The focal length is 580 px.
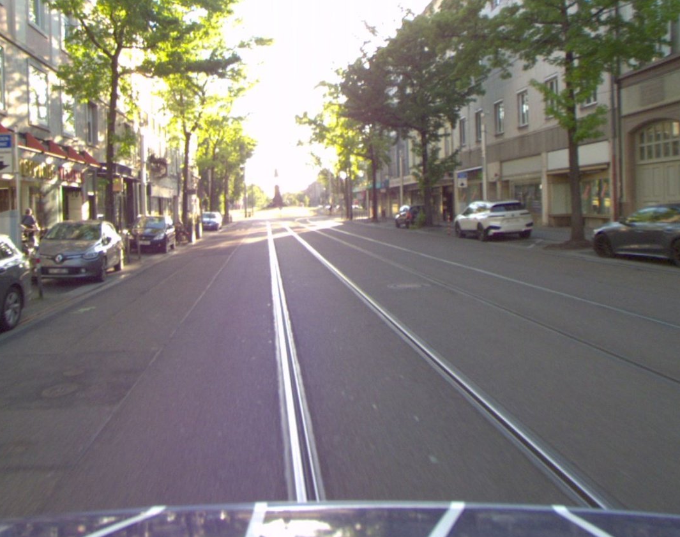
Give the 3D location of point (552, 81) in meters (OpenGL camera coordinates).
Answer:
(10.14, 9.30, -29.49)

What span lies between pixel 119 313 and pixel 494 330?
5998 millimetres

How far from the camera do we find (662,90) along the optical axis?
21.8 m

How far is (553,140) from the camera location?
29.6m

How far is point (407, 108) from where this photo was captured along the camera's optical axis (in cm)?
3493

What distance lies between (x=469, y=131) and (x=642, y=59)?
67.3 ft

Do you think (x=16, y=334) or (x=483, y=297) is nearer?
(x=16, y=334)

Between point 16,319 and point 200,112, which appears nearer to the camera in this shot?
point 16,319

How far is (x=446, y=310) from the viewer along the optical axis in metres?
9.42

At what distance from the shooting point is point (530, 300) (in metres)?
10.2

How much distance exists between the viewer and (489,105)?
122 feet

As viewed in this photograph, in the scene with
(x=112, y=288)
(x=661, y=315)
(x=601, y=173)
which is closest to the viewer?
(x=661, y=315)

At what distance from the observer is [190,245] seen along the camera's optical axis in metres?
27.6

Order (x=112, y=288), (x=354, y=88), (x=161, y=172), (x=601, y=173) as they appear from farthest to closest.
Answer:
(x=161, y=172)
(x=354, y=88)
(x=601, y=173)
(x=112, y=288)

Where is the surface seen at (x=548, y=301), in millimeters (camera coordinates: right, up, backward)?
(3299, -479, -10182)

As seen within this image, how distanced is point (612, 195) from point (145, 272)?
1907cm

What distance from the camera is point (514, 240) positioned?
25.1 m

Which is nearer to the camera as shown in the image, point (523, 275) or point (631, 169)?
point (523, 275)

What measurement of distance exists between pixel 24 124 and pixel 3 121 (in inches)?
70.5

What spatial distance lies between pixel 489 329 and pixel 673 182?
17.9m

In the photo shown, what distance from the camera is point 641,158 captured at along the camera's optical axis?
23.9 m

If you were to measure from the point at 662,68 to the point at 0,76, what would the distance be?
2310 cm

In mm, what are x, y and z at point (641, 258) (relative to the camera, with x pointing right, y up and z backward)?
(7161, 351, -15381)
